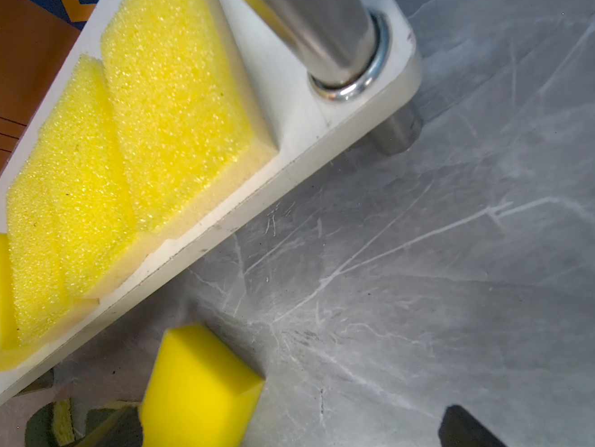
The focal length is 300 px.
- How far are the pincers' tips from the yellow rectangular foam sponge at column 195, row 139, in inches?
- 3.9 inches
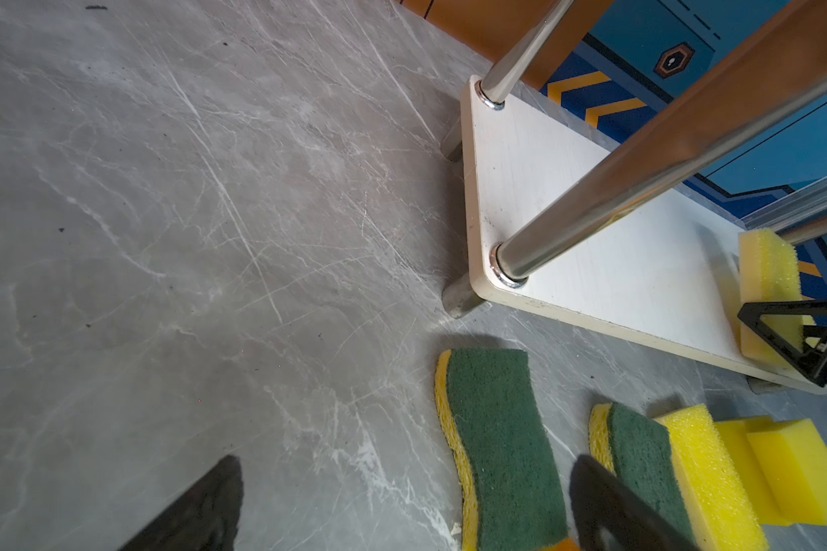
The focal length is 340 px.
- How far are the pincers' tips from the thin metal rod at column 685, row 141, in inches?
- 6.0 inches
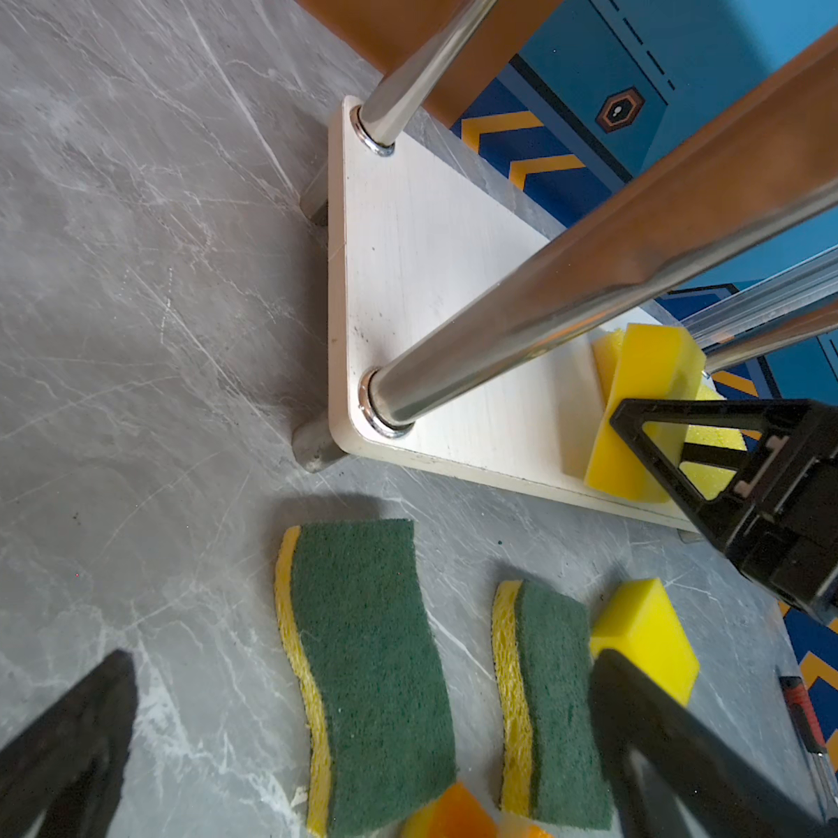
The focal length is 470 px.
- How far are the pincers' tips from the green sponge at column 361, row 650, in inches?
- 4.6 inches
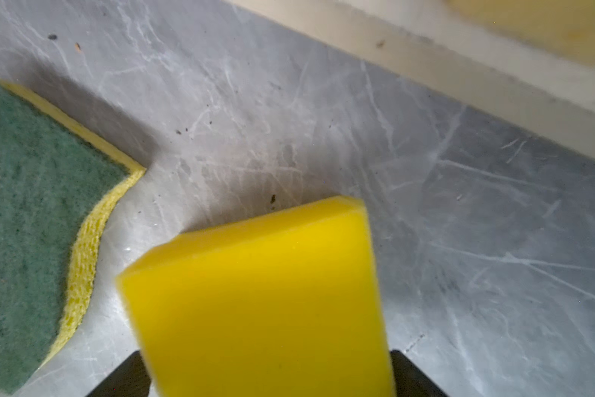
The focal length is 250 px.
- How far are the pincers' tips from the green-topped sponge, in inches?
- 4.6 inches
